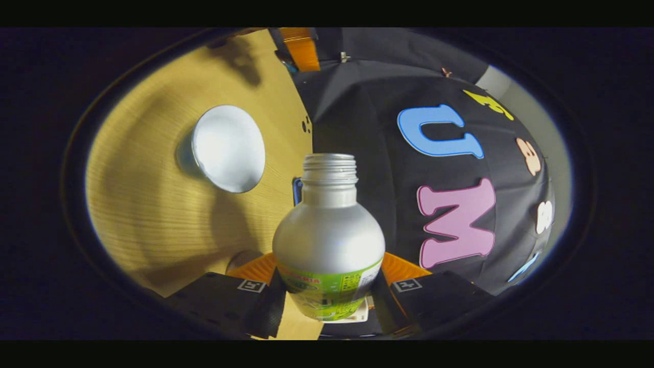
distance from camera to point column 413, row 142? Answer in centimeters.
Roughly 48.6 cm.
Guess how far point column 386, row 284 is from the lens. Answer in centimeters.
Approximately 7.5 cm.
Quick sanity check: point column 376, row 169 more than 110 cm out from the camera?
No
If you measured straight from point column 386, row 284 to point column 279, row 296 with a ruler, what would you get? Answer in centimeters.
About 6.4 cm apart.
